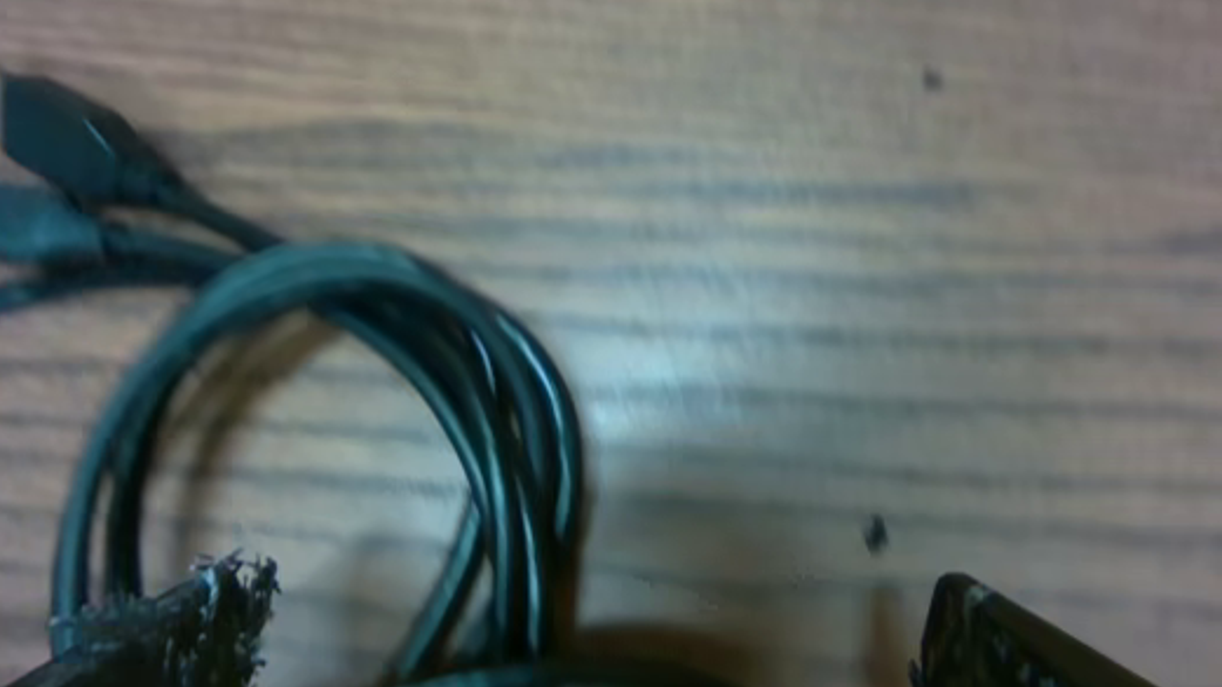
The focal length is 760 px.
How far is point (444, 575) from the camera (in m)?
0.12
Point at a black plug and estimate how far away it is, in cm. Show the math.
Location: (69, 137)
Endpoints: (44, 177), (94, 100)
Size in pixels = √((94 − 44)² + (177 − 100)²) = 92 px
Real size ≈ 1.8 cm
Distance = focal length × real size ÷ size in pixels = 760 × 1.8 ÷ 92 = 14.9 cm
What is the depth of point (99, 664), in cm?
6.6
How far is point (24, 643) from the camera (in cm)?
12.5
